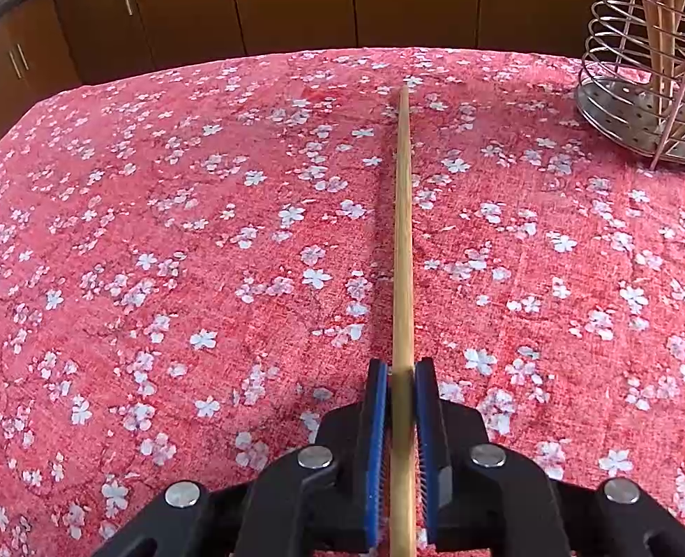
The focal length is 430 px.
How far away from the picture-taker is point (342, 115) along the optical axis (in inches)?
9.06

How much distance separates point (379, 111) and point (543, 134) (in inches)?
3.64

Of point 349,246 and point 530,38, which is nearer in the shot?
point 349,246

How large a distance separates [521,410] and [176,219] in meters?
0.17

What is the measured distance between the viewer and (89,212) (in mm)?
212

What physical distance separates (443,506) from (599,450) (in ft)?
0.24

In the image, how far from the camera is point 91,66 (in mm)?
1369

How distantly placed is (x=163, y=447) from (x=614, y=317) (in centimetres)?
16.3

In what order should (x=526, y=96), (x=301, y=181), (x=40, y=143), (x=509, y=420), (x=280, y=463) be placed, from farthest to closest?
(x=40, y=143) → (x=526, y=96) → (x=301, y=181) → (x=509, y=420) → (x=280, y=463)

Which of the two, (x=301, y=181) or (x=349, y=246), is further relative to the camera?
(x=301, y=181)

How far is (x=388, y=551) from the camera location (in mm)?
101

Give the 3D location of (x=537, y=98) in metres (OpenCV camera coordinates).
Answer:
(0.116, -0.111, 0.226)

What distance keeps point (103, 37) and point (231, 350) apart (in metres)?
1.70

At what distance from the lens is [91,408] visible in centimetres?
13.8

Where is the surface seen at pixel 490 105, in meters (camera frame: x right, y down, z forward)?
(0.083, -0.100, 0.223)

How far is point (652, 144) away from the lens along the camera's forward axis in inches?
6.83

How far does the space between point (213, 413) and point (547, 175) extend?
0.17 meters

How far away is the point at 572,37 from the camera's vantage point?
107.5 cm

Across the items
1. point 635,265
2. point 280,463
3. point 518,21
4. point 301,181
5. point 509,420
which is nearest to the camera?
point 280,463

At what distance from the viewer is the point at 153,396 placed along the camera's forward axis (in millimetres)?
139

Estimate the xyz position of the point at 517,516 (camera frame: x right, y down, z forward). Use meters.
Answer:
(0.027, 0.039, 0.057)

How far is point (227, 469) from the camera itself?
0.397 feet
